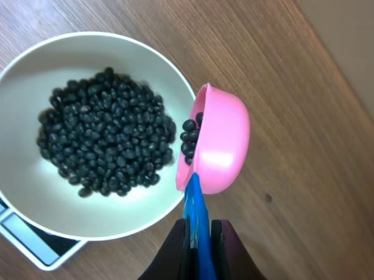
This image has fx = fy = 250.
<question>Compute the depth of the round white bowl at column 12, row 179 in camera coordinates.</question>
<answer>20.9 centimetres</answer>
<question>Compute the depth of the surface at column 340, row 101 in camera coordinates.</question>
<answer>37.9 centimetres</answer>
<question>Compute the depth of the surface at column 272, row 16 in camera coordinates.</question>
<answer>35.7 centimetres</answer>
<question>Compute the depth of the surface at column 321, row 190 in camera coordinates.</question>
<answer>36.9 centimetres</answer>
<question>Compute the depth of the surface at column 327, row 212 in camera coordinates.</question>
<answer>37.0 centimetres</answer>
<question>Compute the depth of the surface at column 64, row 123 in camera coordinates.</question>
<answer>25.0 centimetres</answer>
